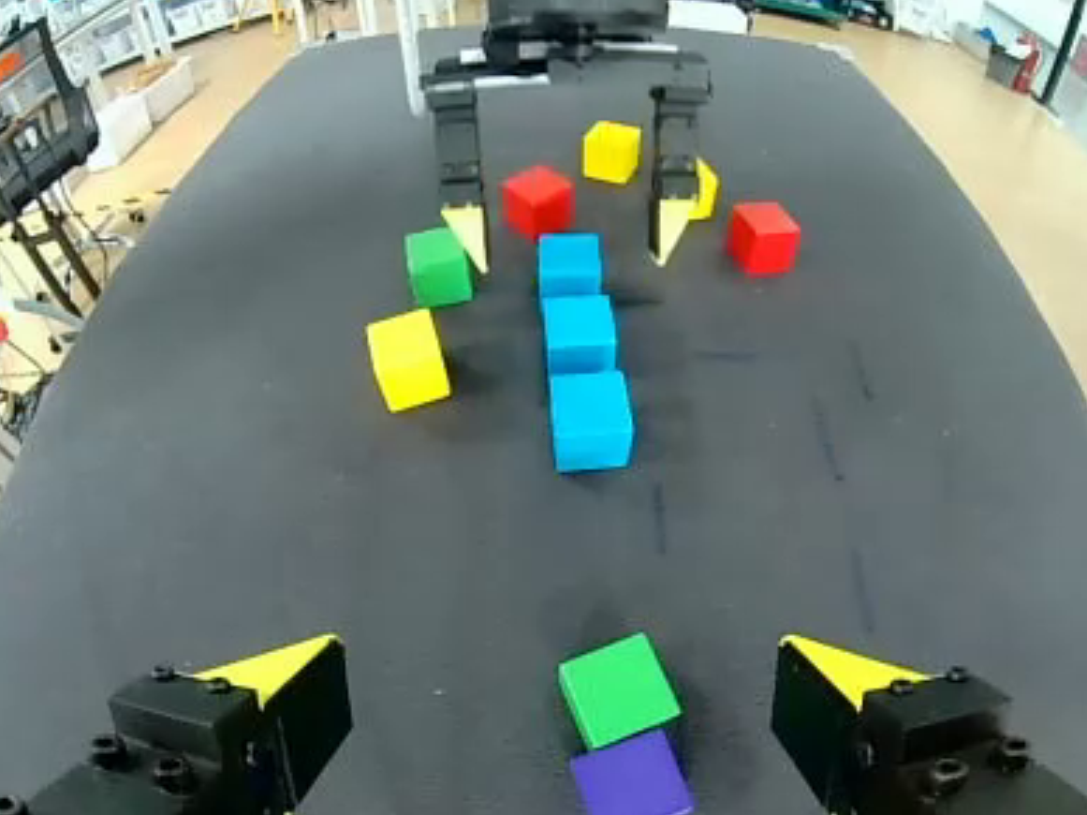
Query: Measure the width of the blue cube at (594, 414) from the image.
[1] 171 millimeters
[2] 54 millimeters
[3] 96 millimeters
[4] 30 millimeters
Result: [4]
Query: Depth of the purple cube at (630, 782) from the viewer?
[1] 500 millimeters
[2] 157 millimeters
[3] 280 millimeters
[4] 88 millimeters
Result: [2]
